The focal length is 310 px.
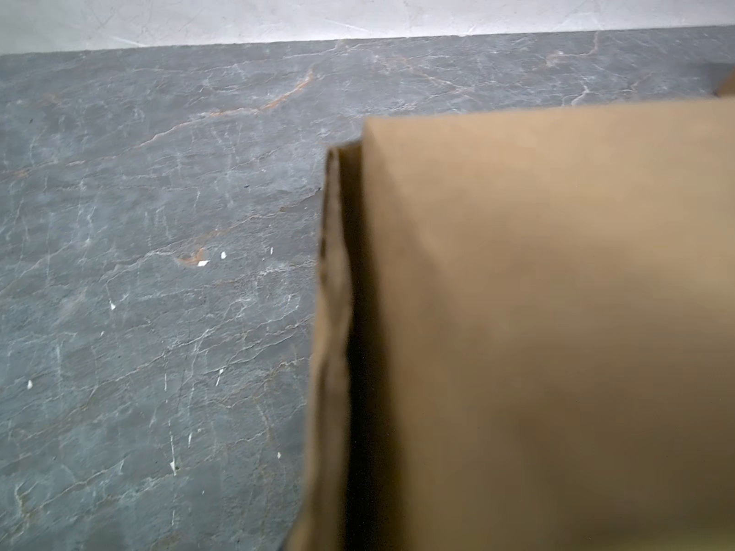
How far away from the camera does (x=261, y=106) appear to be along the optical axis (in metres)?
0.285

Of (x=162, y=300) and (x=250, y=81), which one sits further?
(x=250, y=81)

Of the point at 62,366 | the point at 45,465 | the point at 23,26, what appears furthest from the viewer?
the point at 23,26

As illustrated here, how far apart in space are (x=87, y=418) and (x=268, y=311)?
0.351ft

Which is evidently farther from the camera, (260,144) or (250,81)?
(250,81)

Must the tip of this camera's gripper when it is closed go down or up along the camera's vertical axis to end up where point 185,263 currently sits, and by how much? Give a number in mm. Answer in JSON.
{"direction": "up", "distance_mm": 54}

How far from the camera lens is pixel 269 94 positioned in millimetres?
293

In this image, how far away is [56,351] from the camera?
181mm

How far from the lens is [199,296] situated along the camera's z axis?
0.653 feet

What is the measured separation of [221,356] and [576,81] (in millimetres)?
402

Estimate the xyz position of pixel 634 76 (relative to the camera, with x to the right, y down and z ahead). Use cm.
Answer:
(27.9, -19.5, 32.2)

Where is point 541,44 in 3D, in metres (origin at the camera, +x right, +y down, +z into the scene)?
(0.197, -0.246, 0.346)

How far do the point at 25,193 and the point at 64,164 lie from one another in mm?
34

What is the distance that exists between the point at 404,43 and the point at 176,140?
260mm

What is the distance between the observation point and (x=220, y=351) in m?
0.184

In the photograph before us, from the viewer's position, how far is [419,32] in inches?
14.41

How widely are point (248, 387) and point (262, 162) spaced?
168mm

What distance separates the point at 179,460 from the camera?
6.26 inches

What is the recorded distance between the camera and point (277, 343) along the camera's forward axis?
7.37 inches

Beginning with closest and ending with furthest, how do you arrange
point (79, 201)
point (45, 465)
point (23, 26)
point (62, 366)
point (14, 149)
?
point (45, 465)
point (62, 366)
point (79, 201)
point (14, 149)
point (23, 26)

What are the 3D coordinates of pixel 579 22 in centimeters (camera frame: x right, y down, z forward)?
(26.7, -29.8, 38.3)

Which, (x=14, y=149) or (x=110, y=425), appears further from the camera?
(x=14, y=149)

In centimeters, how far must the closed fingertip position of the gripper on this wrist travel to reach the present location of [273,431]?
9.0

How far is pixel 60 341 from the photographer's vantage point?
0.602ft

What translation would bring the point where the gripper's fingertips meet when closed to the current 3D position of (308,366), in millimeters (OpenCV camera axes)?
(-31, 3, 85)

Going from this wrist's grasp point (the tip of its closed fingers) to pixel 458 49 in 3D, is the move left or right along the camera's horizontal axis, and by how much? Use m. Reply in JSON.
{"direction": "right", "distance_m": 0.104}

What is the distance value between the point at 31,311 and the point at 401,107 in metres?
0.316
